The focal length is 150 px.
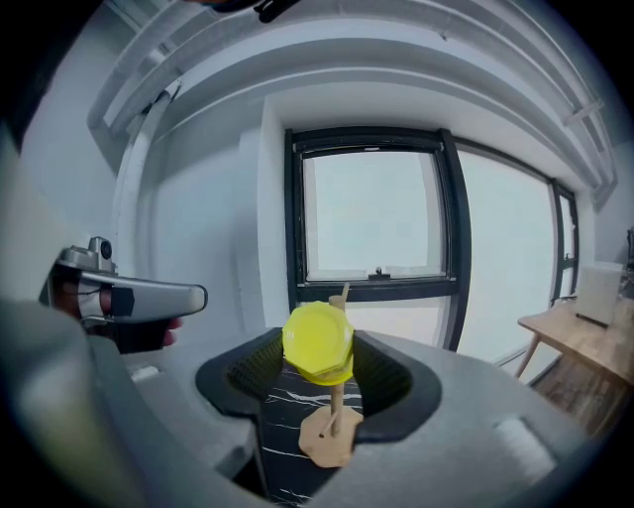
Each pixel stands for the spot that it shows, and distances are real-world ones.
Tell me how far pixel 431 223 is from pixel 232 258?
0.990m

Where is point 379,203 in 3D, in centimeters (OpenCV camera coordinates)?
(33.2, -27.5, 75.7)

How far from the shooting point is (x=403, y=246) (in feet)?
2.478

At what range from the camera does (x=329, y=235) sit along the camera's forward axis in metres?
0.809

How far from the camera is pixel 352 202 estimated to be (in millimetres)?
778

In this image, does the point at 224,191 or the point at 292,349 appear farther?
the point at 224,191

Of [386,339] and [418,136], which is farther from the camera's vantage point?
[418,136]

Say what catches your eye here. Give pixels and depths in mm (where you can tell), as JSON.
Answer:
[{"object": "yellow cup", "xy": [318, 342], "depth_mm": 86}, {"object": "mug tree", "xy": [328, 437]}]

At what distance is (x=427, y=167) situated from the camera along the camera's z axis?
69.5 cm

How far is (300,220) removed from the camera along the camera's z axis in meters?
0.736

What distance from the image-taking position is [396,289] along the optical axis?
2.282 ft

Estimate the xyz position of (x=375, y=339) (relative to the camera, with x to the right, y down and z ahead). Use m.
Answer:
(0.033, 0.050, 0.077)

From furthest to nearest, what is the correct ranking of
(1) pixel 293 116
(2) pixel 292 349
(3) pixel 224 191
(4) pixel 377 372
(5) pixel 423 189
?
(5) pixel 423 189, (1) pixel 293 116, (3) pixel 224 191, (2) pixel 292 349, (4) pixel 377 372

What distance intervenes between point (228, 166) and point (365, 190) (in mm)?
668

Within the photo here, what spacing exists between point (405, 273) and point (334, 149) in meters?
0.780

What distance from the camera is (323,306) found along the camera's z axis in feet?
0.332

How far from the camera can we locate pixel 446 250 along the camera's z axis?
677mm

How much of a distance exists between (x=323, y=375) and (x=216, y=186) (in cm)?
67.2
